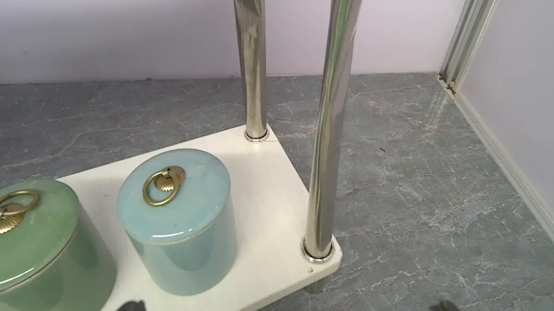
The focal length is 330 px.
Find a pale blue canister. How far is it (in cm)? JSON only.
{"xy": [175, 202], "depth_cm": 22.7}
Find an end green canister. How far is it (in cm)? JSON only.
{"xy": [24, 261], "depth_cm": 20.0}
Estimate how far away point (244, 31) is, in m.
0.312
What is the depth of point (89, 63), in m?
0.581
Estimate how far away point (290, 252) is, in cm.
30.5
